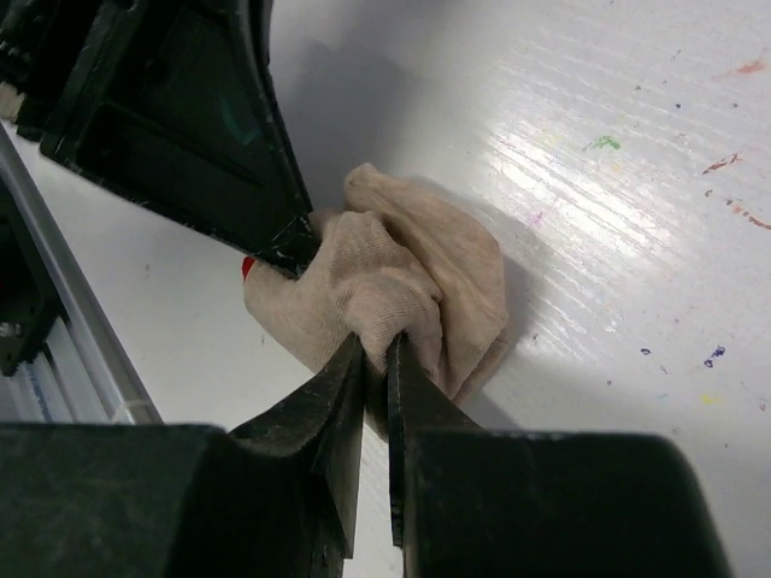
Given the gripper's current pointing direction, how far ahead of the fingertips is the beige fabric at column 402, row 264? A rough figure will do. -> 2 centimetres
